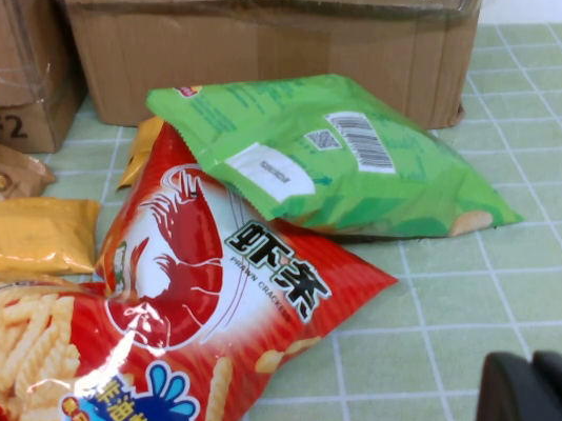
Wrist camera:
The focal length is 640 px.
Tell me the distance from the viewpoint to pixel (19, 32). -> 40.9 centimeters.
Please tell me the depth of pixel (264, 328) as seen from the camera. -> 27.5 centimeters.
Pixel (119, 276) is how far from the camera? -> 30.0 centimeters.
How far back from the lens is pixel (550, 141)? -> 47.1 centimeters.
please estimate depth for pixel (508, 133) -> 48.0 centimeters.
